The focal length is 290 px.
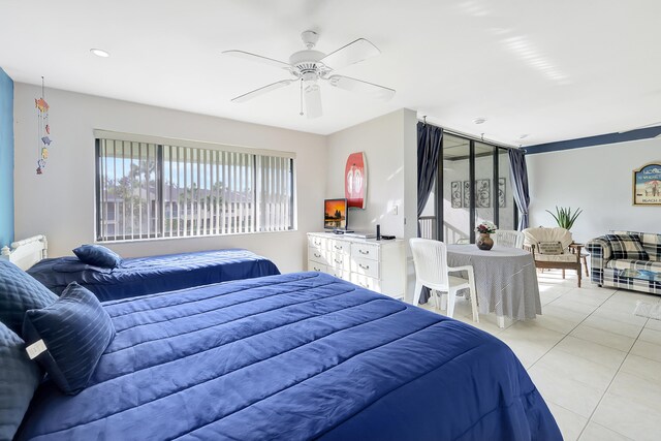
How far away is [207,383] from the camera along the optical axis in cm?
97

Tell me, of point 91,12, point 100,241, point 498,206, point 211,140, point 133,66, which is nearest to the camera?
point 91,12

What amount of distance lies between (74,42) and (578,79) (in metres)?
4.31

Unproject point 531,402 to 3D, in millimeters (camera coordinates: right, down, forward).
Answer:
(860, 778, 1256)

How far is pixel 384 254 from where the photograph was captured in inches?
136

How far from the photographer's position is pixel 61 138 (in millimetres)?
3086

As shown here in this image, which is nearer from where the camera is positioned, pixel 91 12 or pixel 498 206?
pixel 91 12

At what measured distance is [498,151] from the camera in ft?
19.5

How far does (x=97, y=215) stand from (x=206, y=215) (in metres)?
1.16

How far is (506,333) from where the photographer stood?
2.96 meters

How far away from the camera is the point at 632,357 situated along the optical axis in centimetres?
246

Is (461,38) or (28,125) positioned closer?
(461,38)

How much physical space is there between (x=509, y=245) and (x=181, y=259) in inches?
168

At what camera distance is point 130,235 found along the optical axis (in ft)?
11.5

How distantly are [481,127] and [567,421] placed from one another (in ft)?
12.9

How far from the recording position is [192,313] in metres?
1.56

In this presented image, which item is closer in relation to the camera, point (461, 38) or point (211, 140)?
point (461, 38)

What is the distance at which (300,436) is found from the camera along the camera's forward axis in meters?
0.75

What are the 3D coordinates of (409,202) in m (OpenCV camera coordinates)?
(1.00, -0.22, 3.72)

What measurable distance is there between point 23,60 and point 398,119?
11.9 feet

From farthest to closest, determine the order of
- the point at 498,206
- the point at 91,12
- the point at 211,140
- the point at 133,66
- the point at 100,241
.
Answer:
the point at 498,206 → the point at 211,140 → the point at 100,241 → the point at 133,66 → the point at 91,12

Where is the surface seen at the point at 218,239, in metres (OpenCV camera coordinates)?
(-1.54, 0.26, 4.04)

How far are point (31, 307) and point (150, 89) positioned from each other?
2.69 metres
